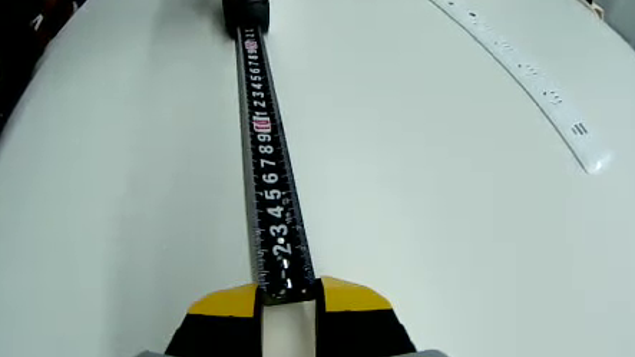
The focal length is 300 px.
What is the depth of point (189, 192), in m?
0.169
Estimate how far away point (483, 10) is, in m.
0.328
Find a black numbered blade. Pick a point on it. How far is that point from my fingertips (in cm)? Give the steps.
Where the fingertips would meet: pixel (300, 277), depth: about 12.5 cm
Black numbered blade: pixel (284, 273), depth: about 12.3 cm
Forward = object depth - fingertip depth = 12.3 - 12.5 = -0.2 cm
Right of the fingertips: about -0.7 cm
Down from the fingertips: about -0.4 cm
Distance = sqrt(forward^2 + right^2 + down^2) = sqrt((-0.2)^2 + (-0.7)^2 + (-0.4)^2) = 0.8 cm
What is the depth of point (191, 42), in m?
0.283
